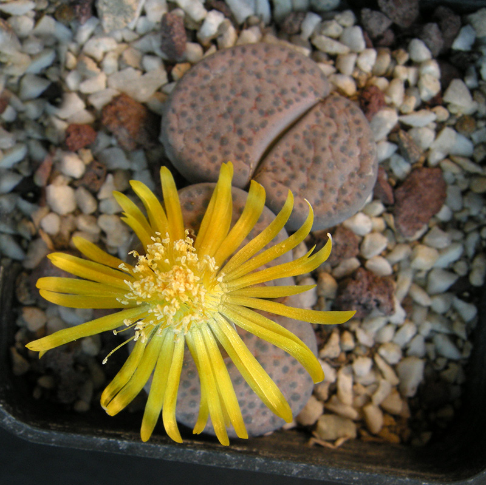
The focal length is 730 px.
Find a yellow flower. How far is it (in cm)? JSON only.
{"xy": [189, 304], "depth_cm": 7.5}
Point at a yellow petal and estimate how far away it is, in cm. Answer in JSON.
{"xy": [294, 311], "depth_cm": 7.7}
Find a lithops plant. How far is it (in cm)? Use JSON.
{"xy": [257, 347], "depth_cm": 8.2}
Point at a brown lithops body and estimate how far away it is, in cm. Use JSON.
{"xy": [237, 108], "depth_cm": 8.7}
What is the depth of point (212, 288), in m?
0.077
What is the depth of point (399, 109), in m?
0.099
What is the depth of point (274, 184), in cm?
8.6
